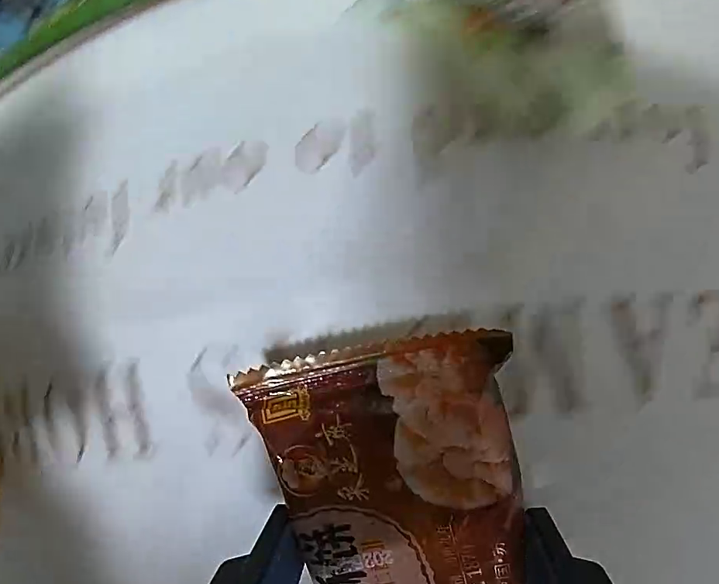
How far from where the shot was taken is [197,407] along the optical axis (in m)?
0.146

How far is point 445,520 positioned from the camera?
0.344ft

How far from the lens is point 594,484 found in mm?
125

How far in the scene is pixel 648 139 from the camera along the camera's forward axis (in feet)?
0.414

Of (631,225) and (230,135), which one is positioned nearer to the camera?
(631,225)

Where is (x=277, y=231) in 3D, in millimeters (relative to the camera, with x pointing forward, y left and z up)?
(144, 25, 19)

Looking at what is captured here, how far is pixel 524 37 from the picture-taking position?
13.3cm

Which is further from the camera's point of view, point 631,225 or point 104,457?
point 104,457

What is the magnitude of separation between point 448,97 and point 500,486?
0.367 ft

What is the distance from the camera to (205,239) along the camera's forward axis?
0.148 meters

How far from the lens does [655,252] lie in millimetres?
125

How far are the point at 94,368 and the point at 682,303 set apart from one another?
199 mm

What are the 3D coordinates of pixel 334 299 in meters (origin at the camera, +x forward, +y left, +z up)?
(0.140, 0.007, -0.002)

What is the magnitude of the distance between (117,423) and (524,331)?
0.140m

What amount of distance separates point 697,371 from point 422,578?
10.5 cm

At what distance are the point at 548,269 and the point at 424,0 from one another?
0.324ft

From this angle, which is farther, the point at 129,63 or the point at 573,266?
the point at 129,63

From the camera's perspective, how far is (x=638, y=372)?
12.5cm

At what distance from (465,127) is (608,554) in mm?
143

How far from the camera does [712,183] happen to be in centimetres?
12.2

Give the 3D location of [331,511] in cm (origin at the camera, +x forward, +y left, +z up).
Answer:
(10.6, 0.7, -5.2)
